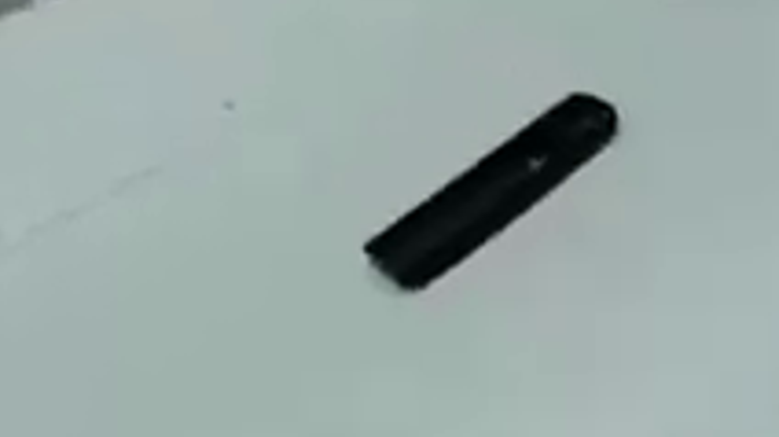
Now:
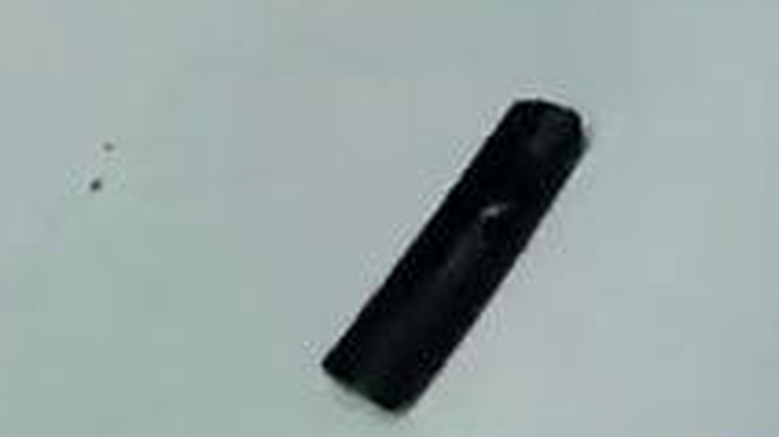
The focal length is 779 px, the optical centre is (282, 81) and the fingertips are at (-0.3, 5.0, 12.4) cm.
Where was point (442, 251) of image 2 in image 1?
[480, 184]
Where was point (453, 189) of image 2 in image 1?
[503, 145]
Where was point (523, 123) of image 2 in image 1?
[572, 110]
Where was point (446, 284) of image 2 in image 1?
[476, 208]
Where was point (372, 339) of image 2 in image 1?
[407, 235]
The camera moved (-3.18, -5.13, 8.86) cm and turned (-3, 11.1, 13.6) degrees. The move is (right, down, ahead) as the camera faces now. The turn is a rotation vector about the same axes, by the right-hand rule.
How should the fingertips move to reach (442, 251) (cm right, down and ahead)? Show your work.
Same point in image 1: (480, 184)
Lens distortion: small
Without the rotation = (480, 184) rotated by (3, -11.1, -13.6) degrees = (339, 110)
Disparity in y = 110 - 251 = -141 px
Pixels from centre = 110 - 81 = 29 px
Depth = (focal length * move down - pixels from centre * move ahead) / disparity = (779 * (-5.13) - 29 * 8.86) / (-141) = (-3996.27 - 256.94) / (-141) = -4253.21 / (-141) = 30.2 cm
Right of the camera ≈ 6.4 cm
Down from the camera ≈ 6.8 cm
Offset = (right, down, depth) - fingertips = (6.4, 6.8, 30.2) - (-0.3, 5.0, 12.4) = (6.7, 1.8, 17.8) cm
Would closing now pinch that exact spot? no
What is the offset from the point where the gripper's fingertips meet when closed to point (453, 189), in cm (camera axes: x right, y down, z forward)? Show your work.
Same point in image 1: (503, 145)
Lens distortion: small
Without the rotation = (503, 145) rotated by (3, -11.1, -13.6) degrees = (351, 69)
Disparity in y = 69 - 189 = -120 px
Pixels from centre = 69 - 81 = -12 px
Depth = (focal length * move down - pixels from centre * move ahead) / disparity = (779 * (-5.13) - (-12) * 8.86) / (-120) = (-3996.27 - (-106.32)) / (-120) = -3889.95 / (-120) = 32.4 cm
Right of the camera ≈ 7.3 cm
Down from the camera ≈ 4.6 cm
Offset = (right, down, depth) - fingertips = (7.3, 4.6, 32.4) - (-0.3, 5.0, 12.4) = (7.6, -0.4, 20.0) cm
Would closing now pinch that exact spot? no
